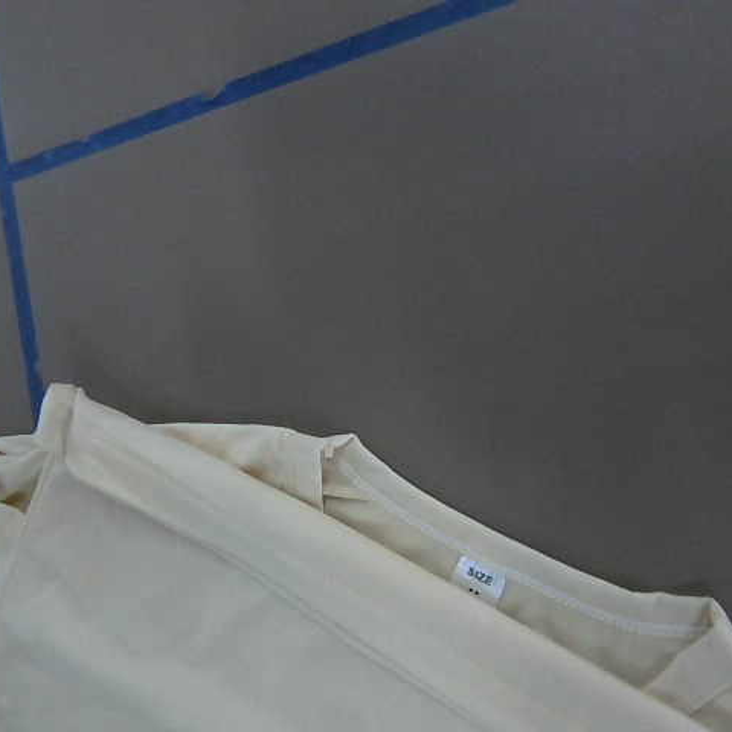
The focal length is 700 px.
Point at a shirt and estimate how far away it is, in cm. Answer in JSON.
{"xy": [180, 575], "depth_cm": 33.6}
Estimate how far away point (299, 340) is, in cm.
31.3
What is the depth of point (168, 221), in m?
0.334
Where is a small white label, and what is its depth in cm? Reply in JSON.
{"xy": [475, 578], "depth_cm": 28.9}
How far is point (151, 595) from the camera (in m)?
0.340
